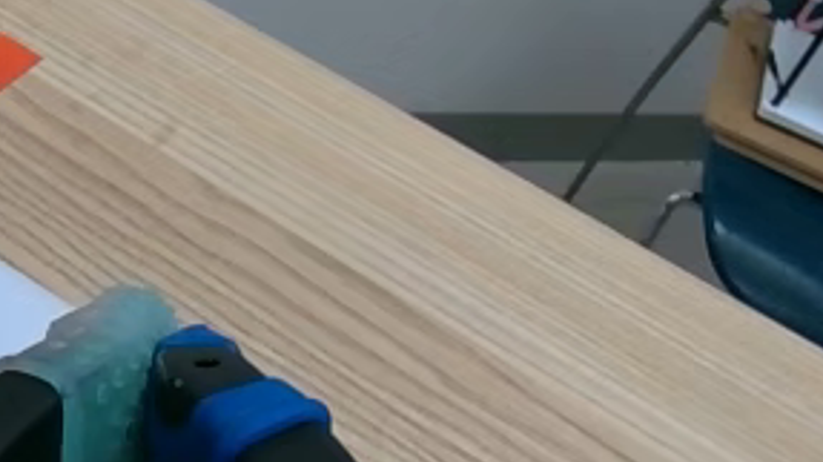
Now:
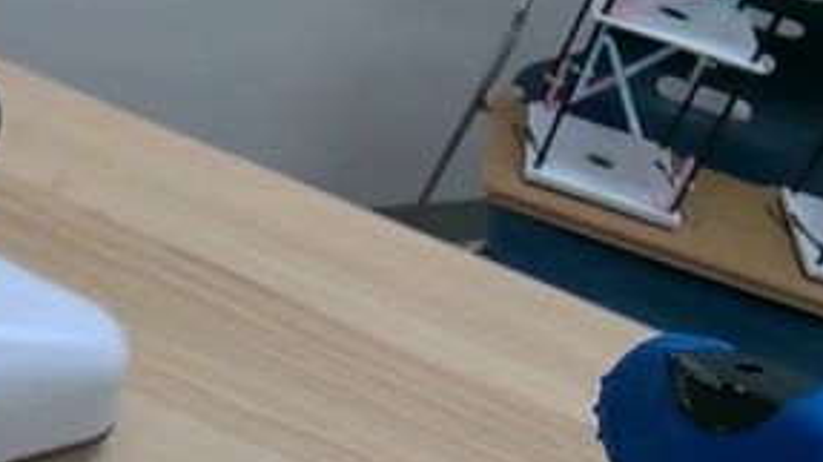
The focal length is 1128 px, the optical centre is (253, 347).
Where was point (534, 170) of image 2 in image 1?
[771, 107]
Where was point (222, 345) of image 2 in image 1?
[341, 397]
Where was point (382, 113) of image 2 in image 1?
[598, 10]
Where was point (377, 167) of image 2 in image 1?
[580, 75]
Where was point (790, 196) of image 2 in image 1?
out of view
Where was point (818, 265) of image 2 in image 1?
out of view
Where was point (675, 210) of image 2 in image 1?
out of view
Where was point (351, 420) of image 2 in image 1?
out of view
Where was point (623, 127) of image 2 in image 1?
out of view
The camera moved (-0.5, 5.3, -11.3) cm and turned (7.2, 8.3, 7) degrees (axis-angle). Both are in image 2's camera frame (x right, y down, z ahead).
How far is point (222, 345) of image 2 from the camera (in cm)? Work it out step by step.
In image 1: (341, 397)
Lens distortion: small
With the camera's turn undone = (341, 397) rotated by (-7.2, -8.3, -7) degrees = (192, 539)
Disparity in y = 539 - 345 = 194 px
Pixels from centre = 539 - 347 = 192 px
Depth = (focal length * move down - pixels from centre * move ahead) / disparity = (1128 * 5.3 - 192 * (-11.3)) / 194 = (5978.4 - (-2169.6)) / 194 = 8148 / 194 = 42.0 cm
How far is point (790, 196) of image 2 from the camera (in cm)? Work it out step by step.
In image 1: out of view, so can't triangulate
Depth ≈ 117.6 cm
